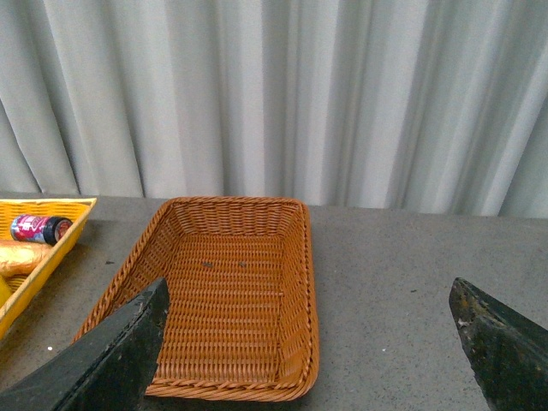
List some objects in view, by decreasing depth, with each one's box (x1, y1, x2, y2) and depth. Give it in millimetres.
- gray curtain: [0, 0, 548, 217], 631 mm
- yellow plastic basket: [0, 198, 97, 339], 592 mm
- dark soda can: [10, 214, 72, 246], 534 mm
- bread loaf: [0, 240, 52, 278], 489 mm
- brown wicker basket: [75, 197, 319, 402], 424 mm

